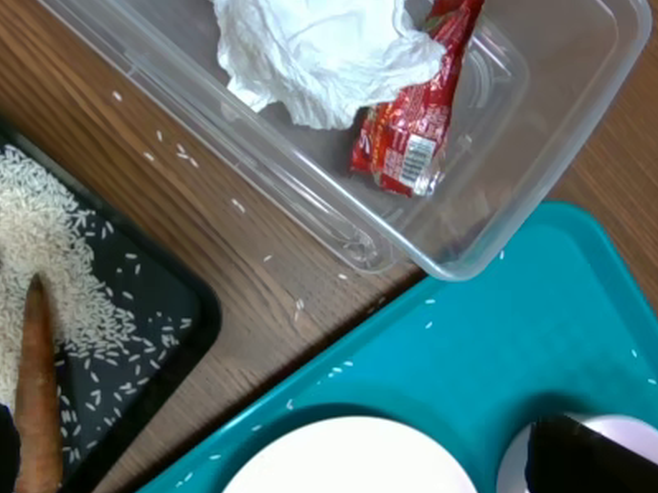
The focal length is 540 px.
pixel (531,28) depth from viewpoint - 34.6 cm
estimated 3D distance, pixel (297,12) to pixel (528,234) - 21.8 cm
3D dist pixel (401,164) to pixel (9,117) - 23.8 cm
